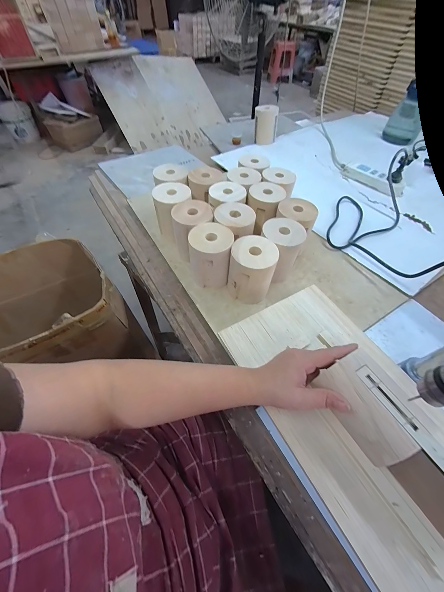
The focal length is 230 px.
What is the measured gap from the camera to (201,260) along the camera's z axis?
40.4cm

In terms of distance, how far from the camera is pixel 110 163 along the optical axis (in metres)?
0.75

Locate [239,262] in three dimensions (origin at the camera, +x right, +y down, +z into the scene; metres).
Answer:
(0.028, -0.053, 0.370)

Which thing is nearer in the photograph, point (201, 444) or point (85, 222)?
point (201, 444)

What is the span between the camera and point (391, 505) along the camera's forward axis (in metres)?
0.25

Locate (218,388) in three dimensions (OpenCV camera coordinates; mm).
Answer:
(-4, 113, 283)

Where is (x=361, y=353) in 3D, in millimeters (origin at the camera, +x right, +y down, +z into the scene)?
(164, 68, 274)

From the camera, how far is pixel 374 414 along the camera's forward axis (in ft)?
0.78

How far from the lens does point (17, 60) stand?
164.7 centimetres

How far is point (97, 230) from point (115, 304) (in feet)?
4.31

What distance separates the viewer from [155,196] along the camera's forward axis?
470 millimetres

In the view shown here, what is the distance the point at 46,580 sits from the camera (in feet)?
0.43

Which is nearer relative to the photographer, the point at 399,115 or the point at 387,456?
the point at 387,456

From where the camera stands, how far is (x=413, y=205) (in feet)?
2.15

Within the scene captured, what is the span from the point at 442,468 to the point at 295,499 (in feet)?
0.56

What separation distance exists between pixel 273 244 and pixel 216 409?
27.1 cm

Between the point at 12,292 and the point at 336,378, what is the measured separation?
30.10 inches

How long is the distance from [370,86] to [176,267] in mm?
1357

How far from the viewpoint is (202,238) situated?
40.3cm

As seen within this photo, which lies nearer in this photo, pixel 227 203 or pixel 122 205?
pixel 227 203

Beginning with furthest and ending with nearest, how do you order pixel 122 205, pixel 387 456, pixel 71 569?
pixel 122 205 > pixel 387 456 > pixel 71 569

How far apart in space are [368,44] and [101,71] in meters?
2.08

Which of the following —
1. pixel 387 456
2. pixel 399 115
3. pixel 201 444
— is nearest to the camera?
pixel 387 456
